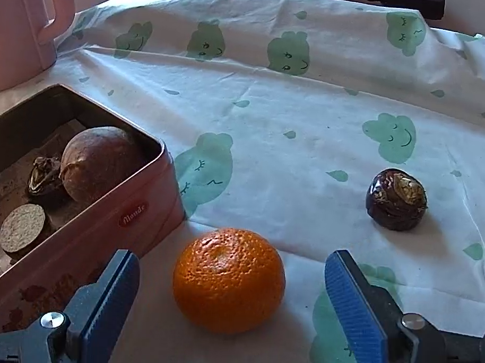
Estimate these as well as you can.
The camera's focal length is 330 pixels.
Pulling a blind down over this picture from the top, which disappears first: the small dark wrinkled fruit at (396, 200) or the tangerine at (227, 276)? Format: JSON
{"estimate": "the small dark wrinkled fruit"}
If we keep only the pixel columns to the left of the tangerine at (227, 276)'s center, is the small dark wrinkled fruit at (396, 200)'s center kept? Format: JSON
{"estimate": "no"}
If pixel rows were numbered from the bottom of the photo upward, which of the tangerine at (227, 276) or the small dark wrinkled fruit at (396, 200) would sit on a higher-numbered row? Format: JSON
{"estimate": "the small dark wrinkled fruit"}
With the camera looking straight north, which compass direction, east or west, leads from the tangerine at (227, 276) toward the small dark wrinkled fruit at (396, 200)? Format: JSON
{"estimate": "east"}
